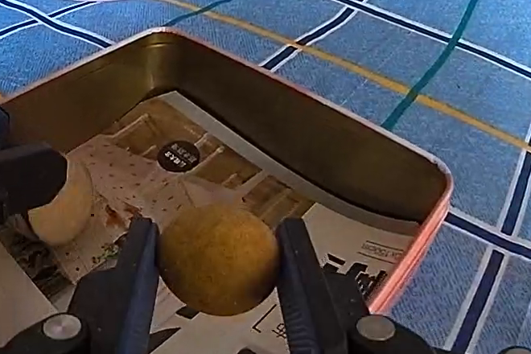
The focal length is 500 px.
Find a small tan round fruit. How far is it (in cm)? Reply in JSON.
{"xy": [217, 257], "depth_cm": 10.2}
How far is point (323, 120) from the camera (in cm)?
18.8
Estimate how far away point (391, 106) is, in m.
0.259
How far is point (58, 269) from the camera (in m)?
0.171
